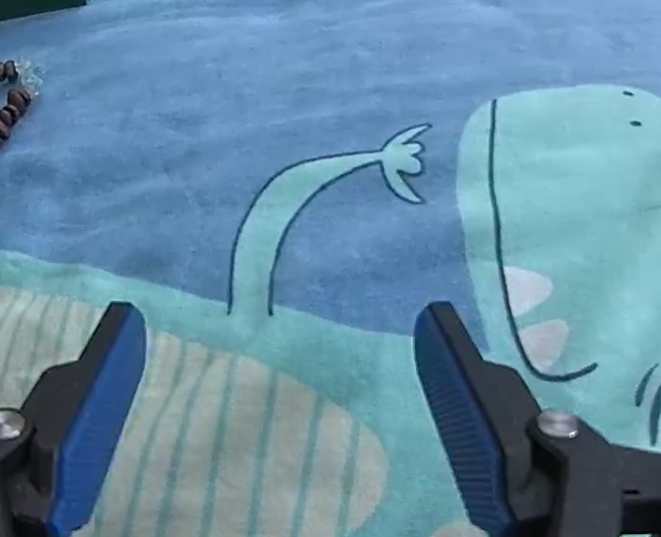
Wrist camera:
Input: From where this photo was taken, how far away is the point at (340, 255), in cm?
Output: 15.7 cm.
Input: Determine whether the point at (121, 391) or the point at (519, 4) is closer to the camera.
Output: The point at (121, 391).
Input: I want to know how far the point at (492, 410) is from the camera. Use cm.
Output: 8.2 cm.
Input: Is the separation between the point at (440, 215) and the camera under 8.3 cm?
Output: No.
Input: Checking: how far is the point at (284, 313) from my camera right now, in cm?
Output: 15.0 cm.
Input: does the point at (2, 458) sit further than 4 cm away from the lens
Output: Yes.
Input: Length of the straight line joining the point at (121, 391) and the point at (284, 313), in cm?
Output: 6.0 cm.
